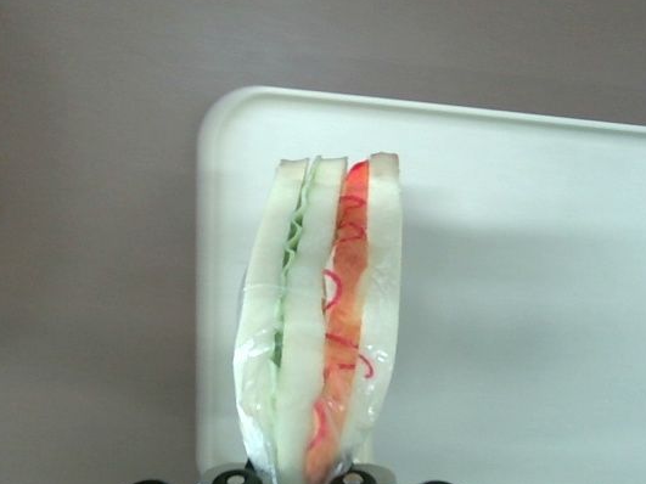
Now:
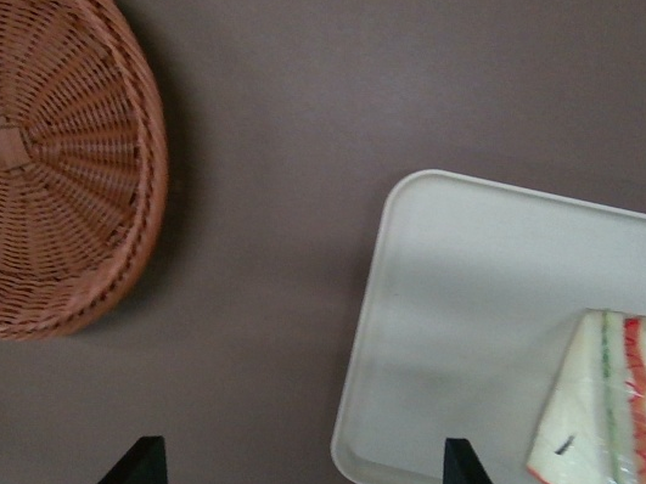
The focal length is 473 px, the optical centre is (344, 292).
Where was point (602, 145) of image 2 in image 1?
[478, 35]
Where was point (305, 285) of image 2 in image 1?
[135, 270]
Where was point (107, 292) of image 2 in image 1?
out of view
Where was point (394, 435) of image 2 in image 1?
hidden
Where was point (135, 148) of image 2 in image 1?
out of view
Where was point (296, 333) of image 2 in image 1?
[137, 334]
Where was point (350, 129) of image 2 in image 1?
[149, 51]
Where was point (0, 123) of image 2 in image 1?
out of view
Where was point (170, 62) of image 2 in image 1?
out of view
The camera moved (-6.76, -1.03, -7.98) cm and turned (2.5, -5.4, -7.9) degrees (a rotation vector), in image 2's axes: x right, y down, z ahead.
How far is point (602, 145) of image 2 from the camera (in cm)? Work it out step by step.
Match in image 1: (478, 35)
Lens distortion: small
With the camera's turn undone = (478, 35) rotated by (-2.5, 5.4, 7.9) degrees = (558, 77)
Parallax in y = 77 − 145 = -68 px
Pixels from centre = 77 − 292 = -215 px
Depth = (focal length × move down − pixels from centre × move ahead) ÷ parallax = (473 × (-1.03) − (-215) × (-7.98)) ÷ (-68) = (-487.19 − 1715.7) ÷ (-68) = -2202.89 ÷ (-68) = 32.4 cm
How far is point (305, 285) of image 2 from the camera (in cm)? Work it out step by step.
Match in image 1: (135, 270)
Lens distortion: small
With the camera's turn undone = (135, 270) rotated by (-2.5, 5.4, 7.9) degrees = (190, 267)
Parallax in x = 190 − 305 = -115 px
Pixels from centre = 190 − 344 = -154 px
Depth = (focal length × move right − pixels from centre × move ahead) ÷ parallax = (473 × (-6.76) − (-154) × (-7.98)) ÷ (-115) = (-3197.48 − 1228.92) ÷ (-115) = -4426.4 ÷ (-115) = 38.5 cm
